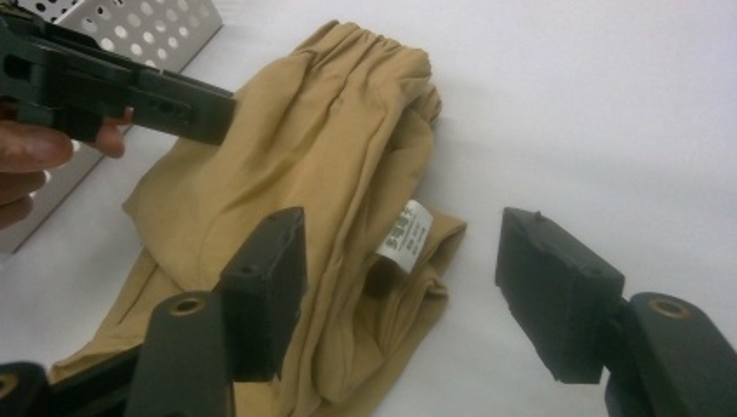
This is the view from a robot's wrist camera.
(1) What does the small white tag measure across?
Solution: 1.5 cm
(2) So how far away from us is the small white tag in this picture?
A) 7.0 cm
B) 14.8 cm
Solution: B
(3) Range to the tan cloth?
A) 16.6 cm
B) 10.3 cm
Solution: A
